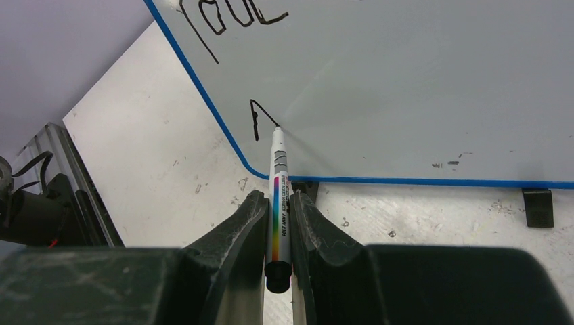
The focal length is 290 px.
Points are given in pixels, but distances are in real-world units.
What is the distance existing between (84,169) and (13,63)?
24.7 cm

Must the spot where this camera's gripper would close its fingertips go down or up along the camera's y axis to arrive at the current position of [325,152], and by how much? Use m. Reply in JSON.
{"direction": "up", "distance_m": 0.025}

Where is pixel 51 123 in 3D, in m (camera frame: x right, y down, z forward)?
(-0.465, -0.076, 0.578)

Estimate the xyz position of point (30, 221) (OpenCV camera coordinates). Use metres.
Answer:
(-0.311, 0.072, 0.356)

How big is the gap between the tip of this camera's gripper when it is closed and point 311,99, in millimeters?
77

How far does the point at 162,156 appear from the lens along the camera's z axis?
1.270 ft

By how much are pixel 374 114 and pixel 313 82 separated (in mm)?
43

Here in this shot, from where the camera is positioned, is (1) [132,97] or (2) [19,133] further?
(2) [19,133]

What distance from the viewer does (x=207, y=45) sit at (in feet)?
0.630

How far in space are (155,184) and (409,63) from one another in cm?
32.3

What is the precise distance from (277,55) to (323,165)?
0.309 ft

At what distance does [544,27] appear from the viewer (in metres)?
0.125

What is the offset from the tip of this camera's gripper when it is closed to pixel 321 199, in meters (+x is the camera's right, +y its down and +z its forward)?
(0.035, 0.015, 0.111)

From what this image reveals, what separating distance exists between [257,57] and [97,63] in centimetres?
56.1

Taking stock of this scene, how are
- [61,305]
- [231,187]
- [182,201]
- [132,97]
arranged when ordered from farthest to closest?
[132,97]
[182,201]
[231,187]
[61,305]

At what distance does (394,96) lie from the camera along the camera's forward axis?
0.171m

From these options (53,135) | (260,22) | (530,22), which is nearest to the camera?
(530,22)

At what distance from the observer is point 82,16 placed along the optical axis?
0.544 meters

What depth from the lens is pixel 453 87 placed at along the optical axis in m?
0.156

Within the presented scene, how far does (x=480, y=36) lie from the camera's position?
135mm

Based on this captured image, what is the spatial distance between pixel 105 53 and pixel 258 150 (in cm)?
52.9

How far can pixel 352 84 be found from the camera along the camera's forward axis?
175mm

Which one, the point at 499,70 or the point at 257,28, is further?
the point at 257,28

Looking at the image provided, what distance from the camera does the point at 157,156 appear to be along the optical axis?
39.2 centimetres

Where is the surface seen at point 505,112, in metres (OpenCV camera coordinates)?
(0.118, -0.026, 0.155)

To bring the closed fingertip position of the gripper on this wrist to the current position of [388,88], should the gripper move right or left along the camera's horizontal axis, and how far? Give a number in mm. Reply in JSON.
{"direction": "right", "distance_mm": 63}
